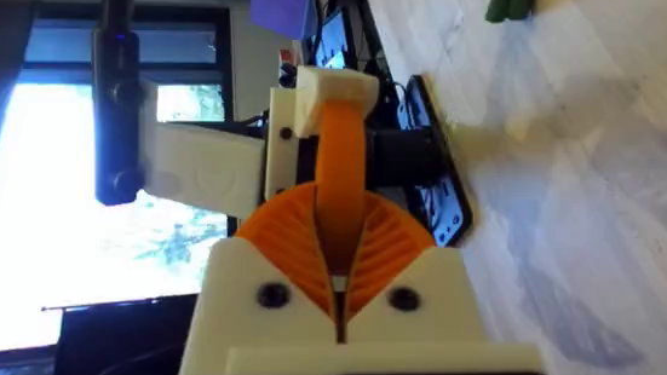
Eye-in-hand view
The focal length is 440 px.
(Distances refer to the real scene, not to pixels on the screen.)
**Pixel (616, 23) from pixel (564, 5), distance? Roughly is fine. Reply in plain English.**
Pixel (564, 5) lies at a distance from pixel (616, 23) of about 2 inches.

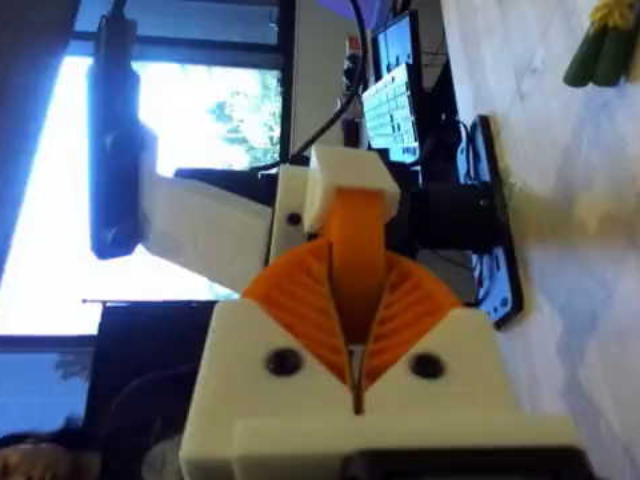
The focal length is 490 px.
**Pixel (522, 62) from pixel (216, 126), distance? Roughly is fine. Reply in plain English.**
Pixel (216, 126) lies at a distance from pixel (522, 62) of about 125 inches.

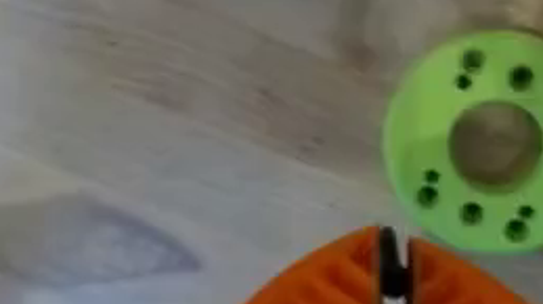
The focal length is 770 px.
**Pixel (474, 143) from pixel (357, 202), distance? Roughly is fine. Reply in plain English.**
Pixel (357, 202) lies at a distance from pixel (474, 143) of about 2 inches.

